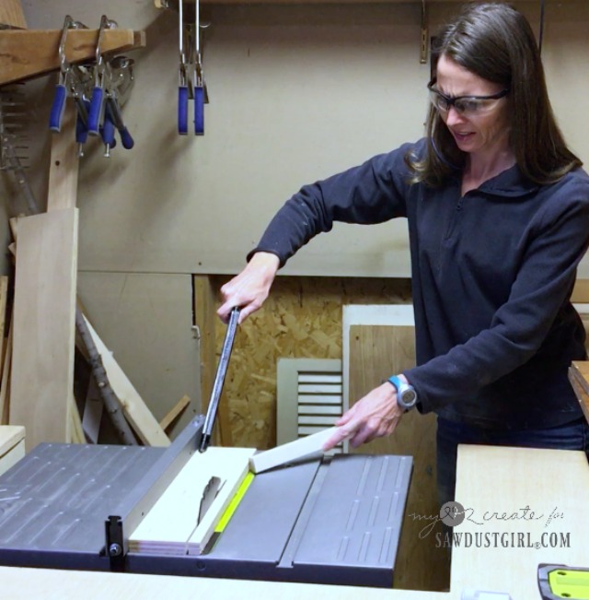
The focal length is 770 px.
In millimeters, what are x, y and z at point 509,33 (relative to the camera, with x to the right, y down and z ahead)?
(368, -455, 1325)

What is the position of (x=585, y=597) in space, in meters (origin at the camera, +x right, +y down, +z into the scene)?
(0.33, 0.34, 0.89)

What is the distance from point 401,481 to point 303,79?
1.33m

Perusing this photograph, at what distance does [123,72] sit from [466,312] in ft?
4.19

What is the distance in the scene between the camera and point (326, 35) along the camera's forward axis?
2.15 metres

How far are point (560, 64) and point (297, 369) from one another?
1.14 meters

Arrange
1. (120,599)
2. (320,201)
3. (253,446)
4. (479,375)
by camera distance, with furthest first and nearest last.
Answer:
(253,446) → (320,201) → (479,375) → (120,599)

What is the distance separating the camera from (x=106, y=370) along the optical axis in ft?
7.54

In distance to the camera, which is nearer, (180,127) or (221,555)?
(221,555)

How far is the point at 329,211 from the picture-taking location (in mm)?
1703

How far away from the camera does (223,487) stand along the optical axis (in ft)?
3.91

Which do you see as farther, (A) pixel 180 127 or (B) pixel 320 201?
(A) pixel 180 127

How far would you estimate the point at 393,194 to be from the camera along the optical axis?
5.43ft

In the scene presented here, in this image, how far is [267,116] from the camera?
2223 mm

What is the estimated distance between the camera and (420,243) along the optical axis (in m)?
1.54

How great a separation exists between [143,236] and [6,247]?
40 centimetres

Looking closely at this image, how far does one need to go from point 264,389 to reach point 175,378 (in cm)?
28

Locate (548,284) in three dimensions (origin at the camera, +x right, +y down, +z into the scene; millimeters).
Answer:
(434, -27, 1322)

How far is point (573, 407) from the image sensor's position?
1485mm

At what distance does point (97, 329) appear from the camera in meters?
2.43

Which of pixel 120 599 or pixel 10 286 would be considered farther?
pixel 10 286

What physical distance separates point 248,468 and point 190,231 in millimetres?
1170

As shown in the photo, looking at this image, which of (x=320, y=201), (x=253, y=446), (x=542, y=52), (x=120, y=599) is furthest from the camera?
(x=253, y=446)
